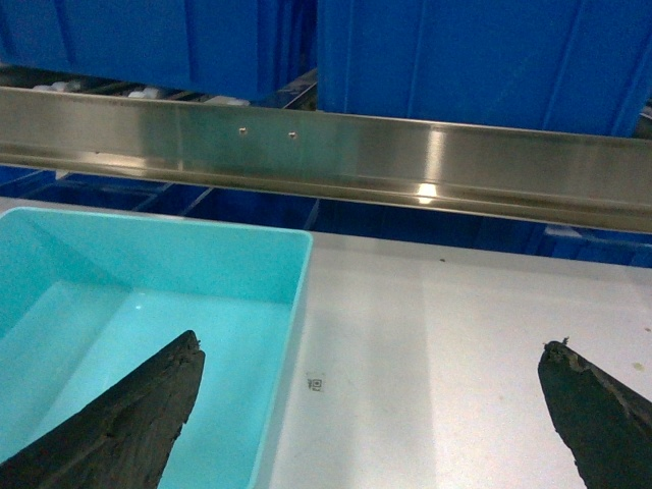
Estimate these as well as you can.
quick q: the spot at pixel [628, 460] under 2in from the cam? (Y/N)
N

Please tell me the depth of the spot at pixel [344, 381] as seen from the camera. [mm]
384mm

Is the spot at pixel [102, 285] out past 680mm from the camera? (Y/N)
N

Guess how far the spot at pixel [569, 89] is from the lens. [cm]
39.3cm

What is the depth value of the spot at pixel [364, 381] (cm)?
38.5cm

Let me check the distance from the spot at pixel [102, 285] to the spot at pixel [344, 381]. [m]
0.303m

